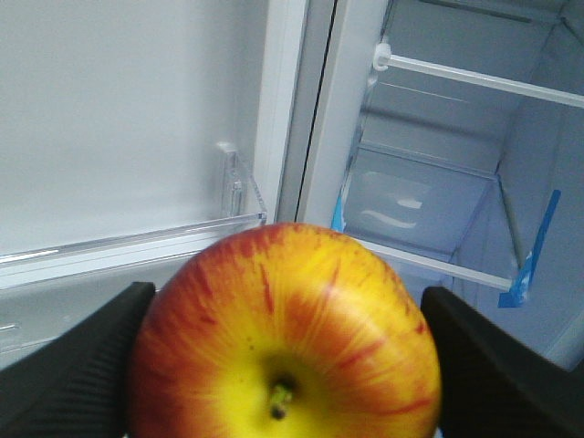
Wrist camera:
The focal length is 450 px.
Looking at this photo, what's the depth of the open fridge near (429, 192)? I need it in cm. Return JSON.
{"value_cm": 117}

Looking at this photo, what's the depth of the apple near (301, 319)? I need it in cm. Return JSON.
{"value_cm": 9}

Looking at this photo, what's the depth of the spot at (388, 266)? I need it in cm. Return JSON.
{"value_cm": 10}

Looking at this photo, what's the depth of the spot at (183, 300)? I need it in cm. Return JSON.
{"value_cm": 9}

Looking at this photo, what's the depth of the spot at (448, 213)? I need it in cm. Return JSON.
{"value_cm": 121}

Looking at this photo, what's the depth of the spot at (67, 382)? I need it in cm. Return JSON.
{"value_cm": 7}

